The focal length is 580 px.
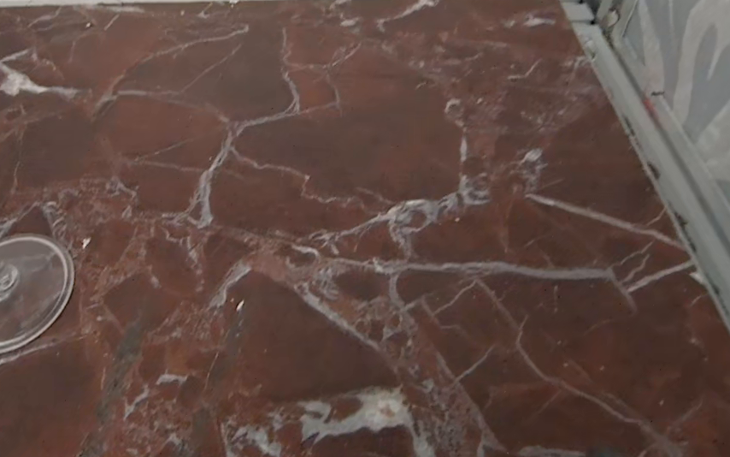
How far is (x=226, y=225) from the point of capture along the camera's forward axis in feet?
1.117

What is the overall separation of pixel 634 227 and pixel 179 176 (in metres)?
0.272

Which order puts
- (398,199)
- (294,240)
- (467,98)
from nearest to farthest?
(294,240), (398,199), (467,98)

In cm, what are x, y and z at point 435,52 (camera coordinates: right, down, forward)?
(5.2, -12.7, 44.2)

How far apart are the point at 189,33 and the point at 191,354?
0.261m

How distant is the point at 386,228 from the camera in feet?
1.141

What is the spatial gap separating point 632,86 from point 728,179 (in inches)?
3.39

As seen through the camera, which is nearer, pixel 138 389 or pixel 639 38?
pixel 138 389

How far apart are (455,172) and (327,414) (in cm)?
16.4

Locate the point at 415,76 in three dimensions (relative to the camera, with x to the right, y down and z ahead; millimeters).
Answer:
(35, -105, 425)

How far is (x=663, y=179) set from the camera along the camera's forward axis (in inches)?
15.40

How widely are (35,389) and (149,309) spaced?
64 millimetres

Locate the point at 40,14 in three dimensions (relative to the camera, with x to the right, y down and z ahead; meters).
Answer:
(-0.282, -0.173, 0.448)

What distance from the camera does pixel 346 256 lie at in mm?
334

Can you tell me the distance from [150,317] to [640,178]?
30.1 cm

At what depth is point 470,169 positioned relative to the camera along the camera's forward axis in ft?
1.239

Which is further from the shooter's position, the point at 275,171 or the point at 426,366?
the point at 275,171

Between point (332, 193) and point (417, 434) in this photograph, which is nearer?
point (417, 434)

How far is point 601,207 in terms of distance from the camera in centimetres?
36.6

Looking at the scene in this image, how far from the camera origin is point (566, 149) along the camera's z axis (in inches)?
15.48

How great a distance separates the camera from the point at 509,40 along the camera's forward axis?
455 millimetres

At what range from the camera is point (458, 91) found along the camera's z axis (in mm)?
418

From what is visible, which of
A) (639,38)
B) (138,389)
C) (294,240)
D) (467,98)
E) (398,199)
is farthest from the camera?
(639,38)
